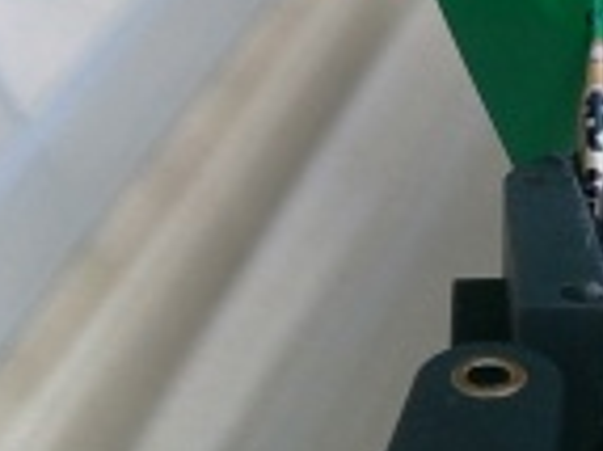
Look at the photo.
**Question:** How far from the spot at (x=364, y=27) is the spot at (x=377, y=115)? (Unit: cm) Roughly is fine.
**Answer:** 3 cm

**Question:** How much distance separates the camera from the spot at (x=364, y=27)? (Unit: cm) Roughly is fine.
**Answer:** Looks like 23 cm.

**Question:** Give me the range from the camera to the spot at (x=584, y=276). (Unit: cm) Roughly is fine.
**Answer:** 8 cm, roughly.

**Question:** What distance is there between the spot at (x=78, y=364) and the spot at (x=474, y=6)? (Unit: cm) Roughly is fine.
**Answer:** 11 cm or so.

